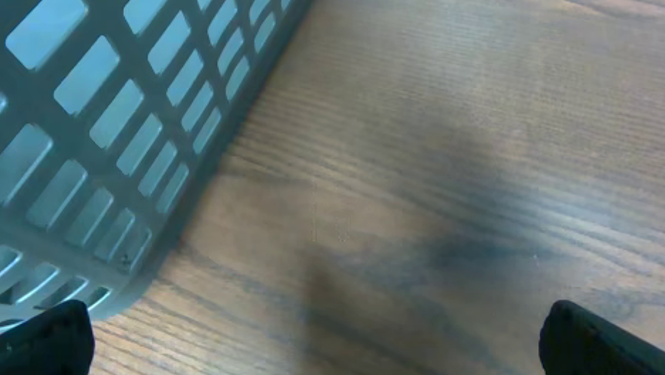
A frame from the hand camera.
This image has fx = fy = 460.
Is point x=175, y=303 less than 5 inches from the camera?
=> No.
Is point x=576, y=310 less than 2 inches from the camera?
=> No.
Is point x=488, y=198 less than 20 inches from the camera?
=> Yes.
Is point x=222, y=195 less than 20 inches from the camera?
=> Yes.
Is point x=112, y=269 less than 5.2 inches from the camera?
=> No.
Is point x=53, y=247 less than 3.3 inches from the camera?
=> No.
